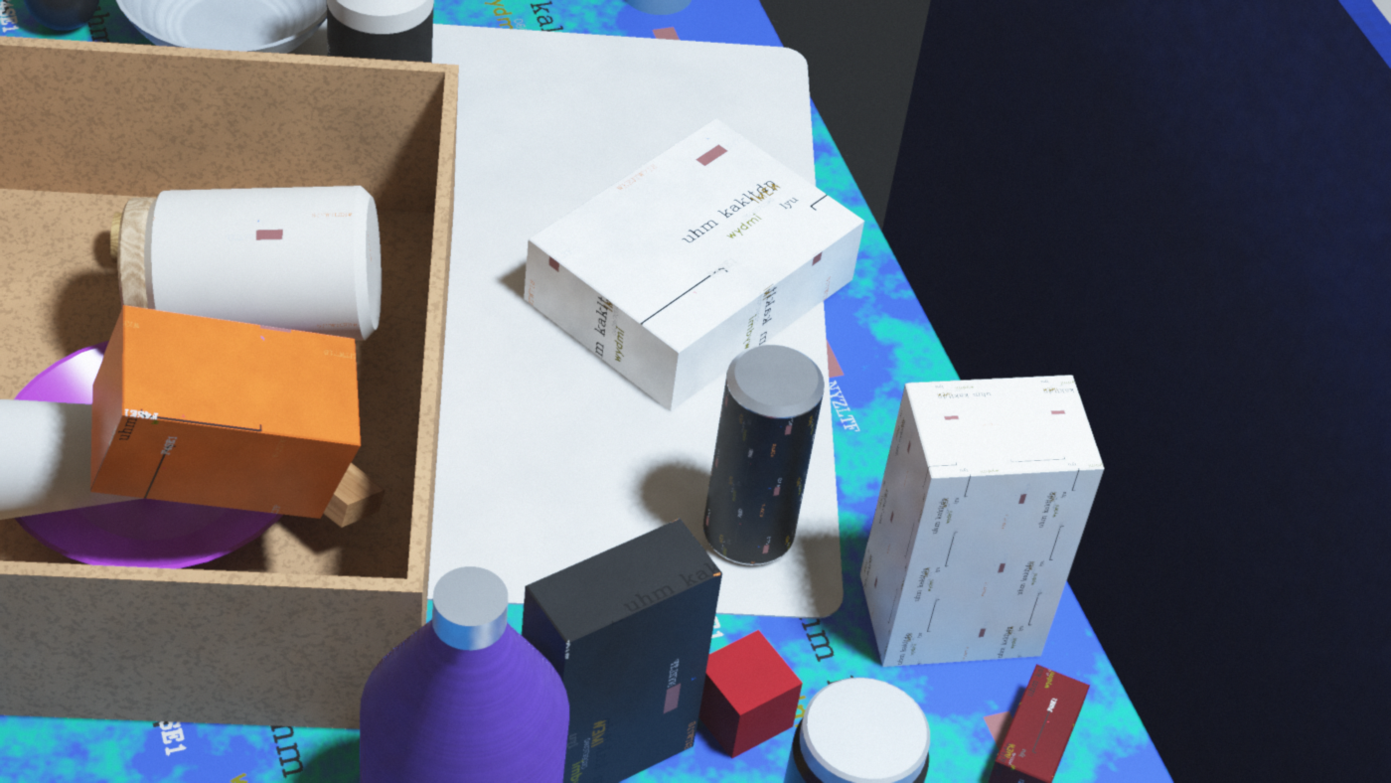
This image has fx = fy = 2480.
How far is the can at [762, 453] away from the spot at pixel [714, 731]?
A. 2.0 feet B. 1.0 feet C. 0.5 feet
C
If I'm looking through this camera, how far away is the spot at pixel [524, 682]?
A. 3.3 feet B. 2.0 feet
A
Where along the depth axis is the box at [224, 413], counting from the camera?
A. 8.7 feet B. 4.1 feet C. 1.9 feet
B
